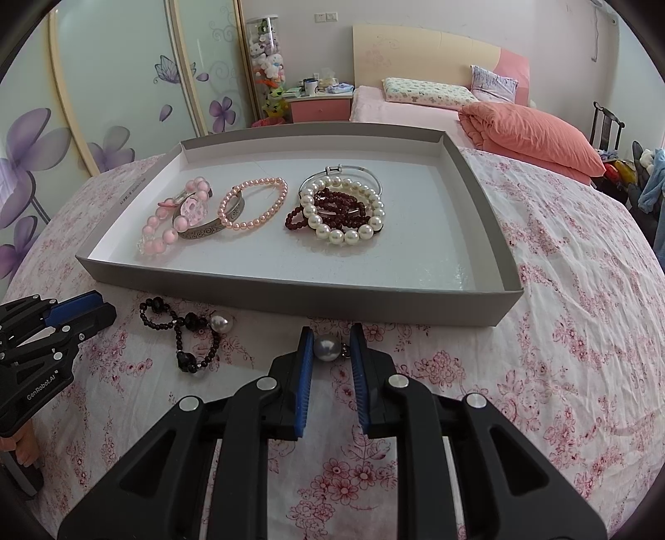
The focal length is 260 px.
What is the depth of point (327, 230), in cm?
16.4
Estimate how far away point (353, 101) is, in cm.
150.8
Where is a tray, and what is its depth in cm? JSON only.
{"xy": [439, 263], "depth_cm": 15.4}
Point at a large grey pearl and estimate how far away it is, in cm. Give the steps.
Location: (326, 345)
Endpoints: (327, 334), (327, 361)
Span in the image = 361 - 334 = 27 px
True span ≈ 1.3 cm
Distance from the camera = focal length * true span / span in the image = 260 * 1.3 / 27 = 12.5 cm
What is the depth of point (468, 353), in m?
0.12
